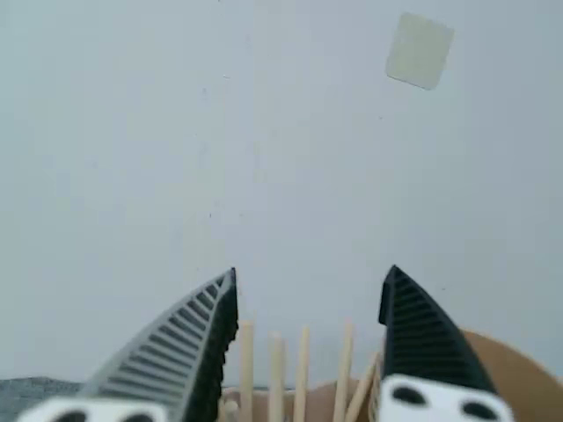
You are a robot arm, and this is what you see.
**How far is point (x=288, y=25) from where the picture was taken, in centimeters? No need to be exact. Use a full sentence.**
The distance between the lens and point (x=288, y=25) is 35 centimeters.

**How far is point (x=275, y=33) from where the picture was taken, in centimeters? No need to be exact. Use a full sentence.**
The distance between the lens and point (x=275, y=33) is 35 centimeters.

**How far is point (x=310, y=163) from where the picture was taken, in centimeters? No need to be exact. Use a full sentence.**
The distance between the lens and point (x=310, y=163) is 39 centimeters.

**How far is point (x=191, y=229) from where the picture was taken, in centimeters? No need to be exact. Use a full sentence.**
The distance between the lens and point (x=191, y=229) is 39 centimeters.

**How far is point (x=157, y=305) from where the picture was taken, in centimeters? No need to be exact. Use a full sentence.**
The distance between the lens and point (x=157, y=305) is 41 centimeters.

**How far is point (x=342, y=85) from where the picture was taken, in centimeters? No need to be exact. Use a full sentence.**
The distance between the lens and point (x=342, y=85) is 38 centimeters.

